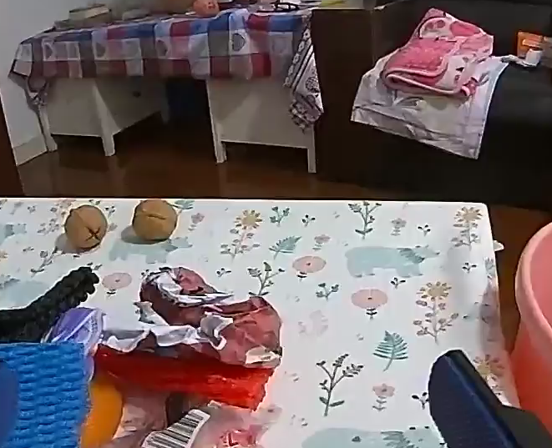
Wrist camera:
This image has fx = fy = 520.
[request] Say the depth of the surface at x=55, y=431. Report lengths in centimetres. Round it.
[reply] Around 18 cm.
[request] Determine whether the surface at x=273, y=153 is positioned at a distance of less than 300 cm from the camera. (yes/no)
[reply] Yes.
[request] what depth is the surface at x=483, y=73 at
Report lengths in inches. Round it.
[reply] Around 51 in.
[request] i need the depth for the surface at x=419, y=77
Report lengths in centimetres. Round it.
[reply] Around 128 cm.
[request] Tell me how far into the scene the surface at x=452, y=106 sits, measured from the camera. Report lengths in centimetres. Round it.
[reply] Around 129 cm.
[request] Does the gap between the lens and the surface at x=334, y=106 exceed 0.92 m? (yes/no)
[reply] Yes.
